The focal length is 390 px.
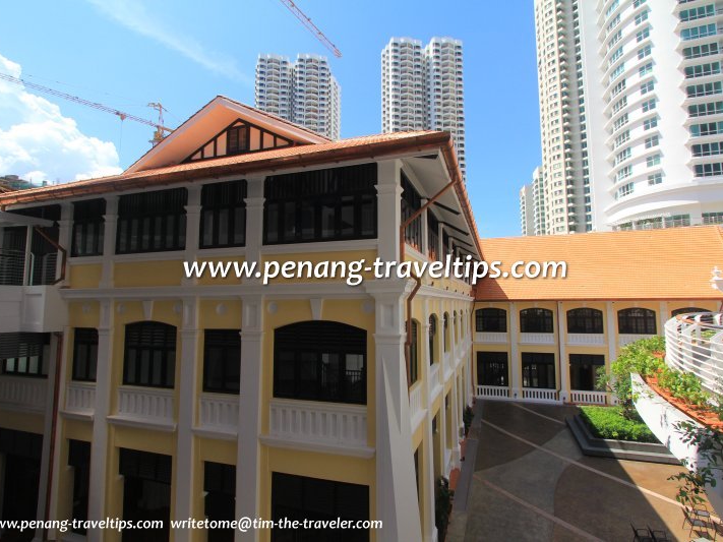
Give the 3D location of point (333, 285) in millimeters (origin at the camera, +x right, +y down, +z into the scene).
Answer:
(-567, 283, 7870)

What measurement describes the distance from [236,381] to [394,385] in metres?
3.81

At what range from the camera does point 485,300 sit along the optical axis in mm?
25558

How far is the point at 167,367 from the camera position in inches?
381

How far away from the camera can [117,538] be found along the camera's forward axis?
9.69 meters

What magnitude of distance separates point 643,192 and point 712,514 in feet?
179

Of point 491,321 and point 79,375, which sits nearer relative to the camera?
point 79,375

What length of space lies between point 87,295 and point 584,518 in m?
15.6

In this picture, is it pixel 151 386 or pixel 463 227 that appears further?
pixel 463 227

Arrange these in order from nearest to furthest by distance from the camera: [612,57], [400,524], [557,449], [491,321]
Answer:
[400,524], [557,449], [491,321], [612,57]

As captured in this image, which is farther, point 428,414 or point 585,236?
point 585,236

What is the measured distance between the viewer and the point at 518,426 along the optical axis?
64.5ft

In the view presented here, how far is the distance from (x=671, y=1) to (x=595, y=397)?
60169 millimetres

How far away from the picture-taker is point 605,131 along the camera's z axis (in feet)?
214

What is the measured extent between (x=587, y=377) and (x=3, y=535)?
1067 inches

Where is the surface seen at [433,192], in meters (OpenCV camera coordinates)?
(1.90, -2.06, 10.08)

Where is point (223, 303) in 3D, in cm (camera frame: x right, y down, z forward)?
(-317, 74, 904)

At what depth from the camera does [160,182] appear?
29.1 ft

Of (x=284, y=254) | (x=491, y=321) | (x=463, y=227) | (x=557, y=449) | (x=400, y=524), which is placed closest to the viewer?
(x=400, y=524)

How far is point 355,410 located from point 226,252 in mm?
4566

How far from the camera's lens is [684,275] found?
22.9 m

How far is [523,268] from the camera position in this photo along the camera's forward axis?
27.7 m

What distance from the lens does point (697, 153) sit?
49163mm
